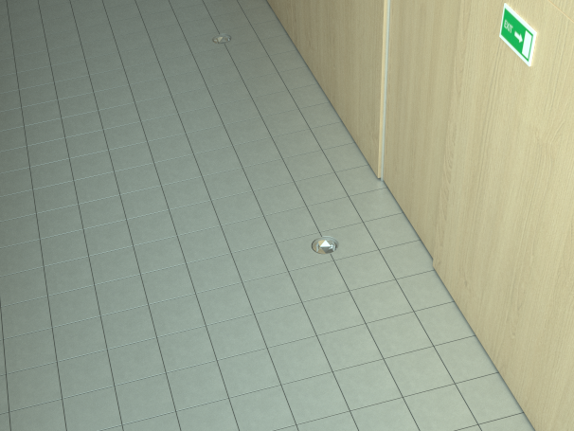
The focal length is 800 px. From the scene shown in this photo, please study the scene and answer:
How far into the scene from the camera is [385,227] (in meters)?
5.84

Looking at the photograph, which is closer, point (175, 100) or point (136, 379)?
point (136, 379)

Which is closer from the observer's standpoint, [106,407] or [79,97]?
[106,407]

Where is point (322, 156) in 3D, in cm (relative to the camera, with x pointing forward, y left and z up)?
(659, -27, 43)

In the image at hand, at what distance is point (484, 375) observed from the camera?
15.4 ft

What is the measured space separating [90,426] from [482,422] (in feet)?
7.41

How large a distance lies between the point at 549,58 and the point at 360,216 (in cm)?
243

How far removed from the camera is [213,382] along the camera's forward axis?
4766 mm

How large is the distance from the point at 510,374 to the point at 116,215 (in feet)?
10.3

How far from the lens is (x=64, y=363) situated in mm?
4966

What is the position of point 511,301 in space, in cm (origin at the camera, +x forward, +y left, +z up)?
(439, -121, -46)

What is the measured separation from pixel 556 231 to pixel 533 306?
19.4 inches

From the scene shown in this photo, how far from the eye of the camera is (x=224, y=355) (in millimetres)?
4935

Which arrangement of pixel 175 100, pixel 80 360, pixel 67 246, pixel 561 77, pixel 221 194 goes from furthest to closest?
pixel 175 100 > pixel 221 194 > pixel 67 246 > pixel 80 360 > pixel 561 77

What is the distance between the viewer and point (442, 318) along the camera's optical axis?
508cm

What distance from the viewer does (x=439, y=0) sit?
4.78 metres

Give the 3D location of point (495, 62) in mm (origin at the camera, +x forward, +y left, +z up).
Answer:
(4172, -992, 692)

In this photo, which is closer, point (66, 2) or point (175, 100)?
point (175, 100)

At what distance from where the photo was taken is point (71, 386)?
15.7 feet

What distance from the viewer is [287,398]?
4.63 meters

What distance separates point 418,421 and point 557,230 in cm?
133

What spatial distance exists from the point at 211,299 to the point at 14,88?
354cm

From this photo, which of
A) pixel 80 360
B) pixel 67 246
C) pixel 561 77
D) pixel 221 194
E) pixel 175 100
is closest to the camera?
pixel 561 77
